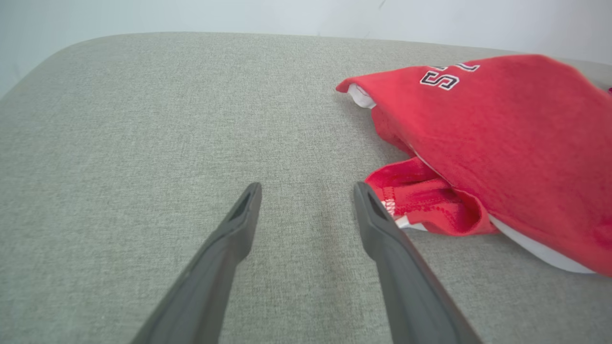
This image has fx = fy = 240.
sensor-to-point (154, 185) distance	14.5 centimetres
closer to viewer point (480, 204) vs point (192, 284)	point (192, 284)
camera depth of point (338, 262)	12.5 centimetres
